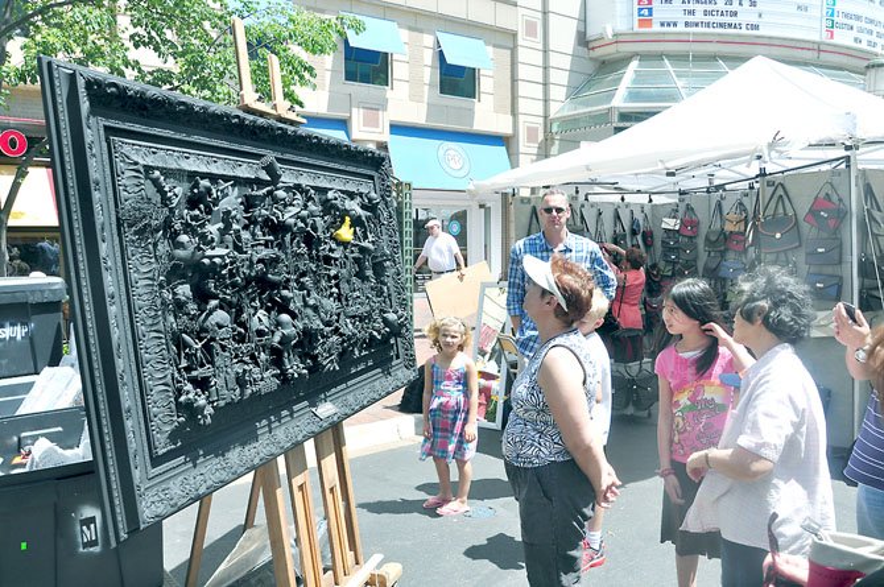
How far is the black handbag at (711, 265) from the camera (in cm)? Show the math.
Edges: (717, 251), (709, 279)
Actual size ≈ 34.3 cm
Apparent size = √((717 − 709)² + (279 − 251)²) = 29 px
Focal length ≈ 720 px
Depth = focal length × actual size ÷ apparent size = 720 × 34.3 ÷ 29 = 851.6 cm
